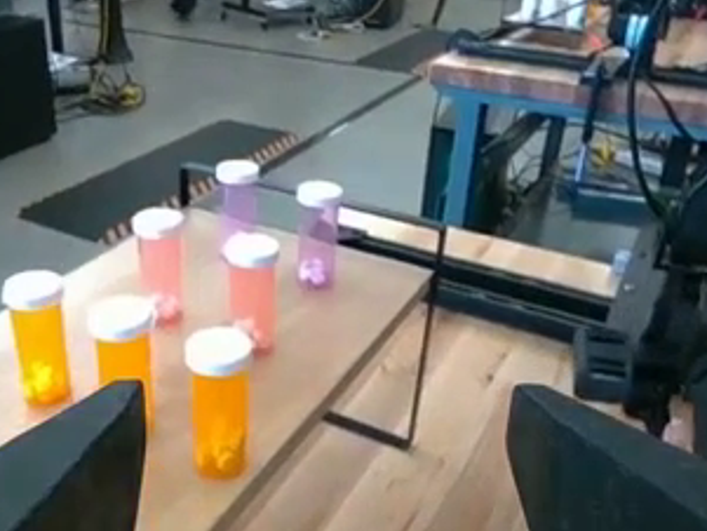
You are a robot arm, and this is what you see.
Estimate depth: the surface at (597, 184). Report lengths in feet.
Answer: 9.3 ft
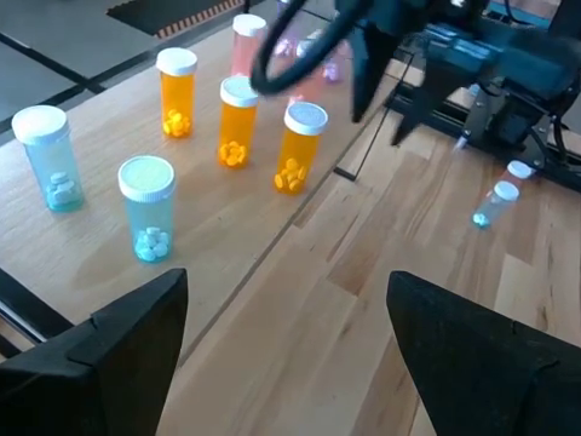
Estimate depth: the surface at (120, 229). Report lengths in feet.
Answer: 0.8 ft
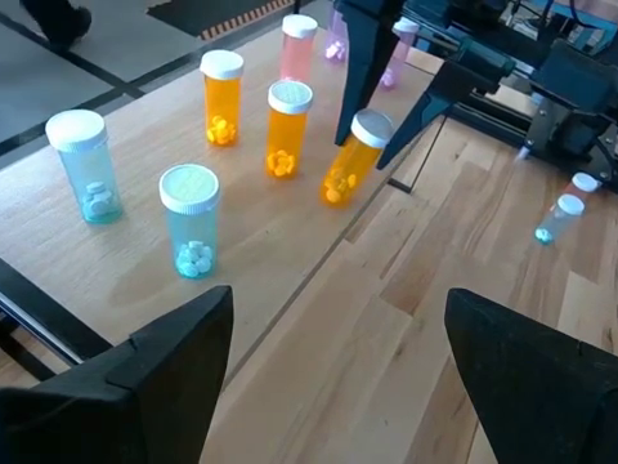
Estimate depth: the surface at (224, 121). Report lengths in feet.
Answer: 1.0 ft
